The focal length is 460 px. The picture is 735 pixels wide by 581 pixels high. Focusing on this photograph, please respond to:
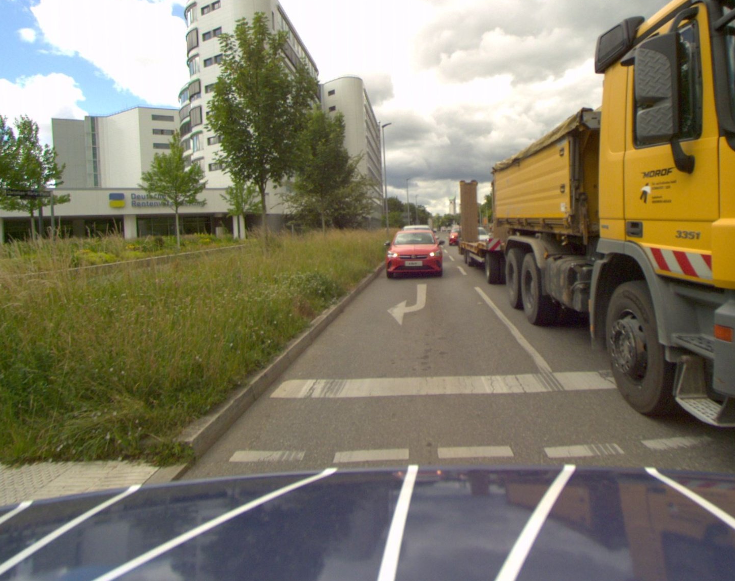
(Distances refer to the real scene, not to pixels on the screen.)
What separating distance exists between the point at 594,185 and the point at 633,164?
1.15 m

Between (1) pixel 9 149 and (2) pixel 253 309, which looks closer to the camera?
(2) pixel 253 309

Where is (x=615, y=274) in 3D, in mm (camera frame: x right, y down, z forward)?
(1988, -120, 3540)

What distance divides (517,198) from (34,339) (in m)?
6.05

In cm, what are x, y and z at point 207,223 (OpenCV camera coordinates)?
(-1813, -791, 5491)

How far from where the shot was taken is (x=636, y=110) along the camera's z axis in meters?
2.67

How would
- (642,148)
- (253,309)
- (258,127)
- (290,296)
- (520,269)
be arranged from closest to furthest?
(642,148)
(253,309)
(520,269)
(290,296)
(258,127)

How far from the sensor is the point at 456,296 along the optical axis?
34.7 feet

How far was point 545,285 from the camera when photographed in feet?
19.9

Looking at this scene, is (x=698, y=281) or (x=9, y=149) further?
(x=9, y=149)

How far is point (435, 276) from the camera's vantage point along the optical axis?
15094mm

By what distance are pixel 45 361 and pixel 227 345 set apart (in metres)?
1.51

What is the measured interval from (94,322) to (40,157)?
23.3 m

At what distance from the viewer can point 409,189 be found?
6464cm

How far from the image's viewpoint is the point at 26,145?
23747 mm

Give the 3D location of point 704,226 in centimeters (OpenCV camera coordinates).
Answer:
(192, -36, 244)

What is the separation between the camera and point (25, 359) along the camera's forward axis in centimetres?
395

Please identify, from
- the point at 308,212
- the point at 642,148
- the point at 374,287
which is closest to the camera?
the point at 642,148

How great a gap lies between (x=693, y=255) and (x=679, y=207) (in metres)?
0.33

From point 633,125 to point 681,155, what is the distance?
1.15 ft

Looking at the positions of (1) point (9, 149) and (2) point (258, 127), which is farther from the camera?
(1) point (9, 149)

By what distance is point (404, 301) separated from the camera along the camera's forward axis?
33.5 ft

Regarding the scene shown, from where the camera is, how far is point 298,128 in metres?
12.5
